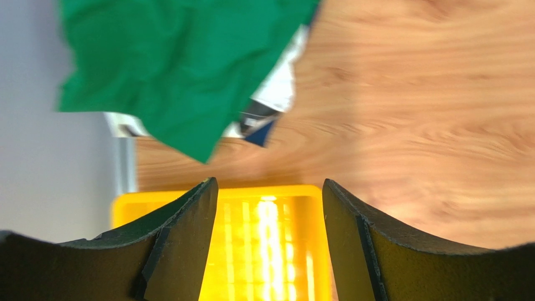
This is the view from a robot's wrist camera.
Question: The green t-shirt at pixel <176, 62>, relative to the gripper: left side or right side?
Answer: Left.

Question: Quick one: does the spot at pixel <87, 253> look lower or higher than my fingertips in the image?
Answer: Lower.

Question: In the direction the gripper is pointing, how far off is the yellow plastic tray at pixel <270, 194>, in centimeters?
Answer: 8.0cm.

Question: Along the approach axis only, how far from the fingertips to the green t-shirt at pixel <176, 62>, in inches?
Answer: 5.7in.

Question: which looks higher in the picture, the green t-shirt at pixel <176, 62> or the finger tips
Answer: The green t-shirt at pixel <176, 62>.

